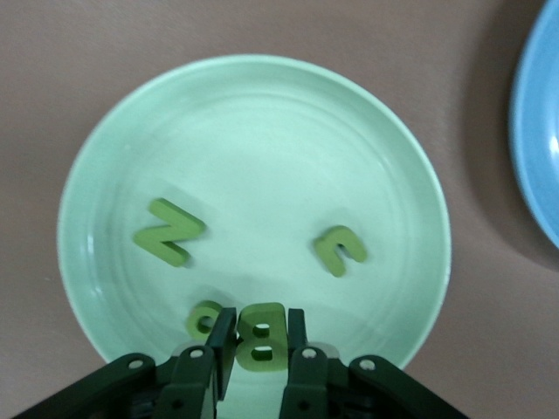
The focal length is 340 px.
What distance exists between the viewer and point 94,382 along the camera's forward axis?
10.0 centimetres

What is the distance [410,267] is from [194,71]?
147mm

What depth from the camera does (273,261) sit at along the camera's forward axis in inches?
7.63

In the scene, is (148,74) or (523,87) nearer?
(523,87)

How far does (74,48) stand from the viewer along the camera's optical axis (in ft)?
0.578

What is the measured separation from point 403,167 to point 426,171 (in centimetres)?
1.3

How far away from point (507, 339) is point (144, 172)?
235 millimetres

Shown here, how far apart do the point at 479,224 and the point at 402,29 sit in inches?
4.51

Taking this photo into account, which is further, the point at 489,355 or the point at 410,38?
the point at 489,355

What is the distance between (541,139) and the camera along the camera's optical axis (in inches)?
6.72

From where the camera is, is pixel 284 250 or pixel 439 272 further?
pixel 284 250

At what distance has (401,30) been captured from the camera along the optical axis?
0.563ft

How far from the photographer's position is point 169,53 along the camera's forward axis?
0.176 meters

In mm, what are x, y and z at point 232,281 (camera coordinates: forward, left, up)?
(197, 29, -40)

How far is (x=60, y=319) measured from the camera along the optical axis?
209mm

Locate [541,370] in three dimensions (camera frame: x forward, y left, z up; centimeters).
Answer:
(20.9, -16.1, -9.8)

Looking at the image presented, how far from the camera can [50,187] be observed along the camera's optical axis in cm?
19.2

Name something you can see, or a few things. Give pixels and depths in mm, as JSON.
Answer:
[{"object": "green plate", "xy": [253, 113], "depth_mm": 175}]
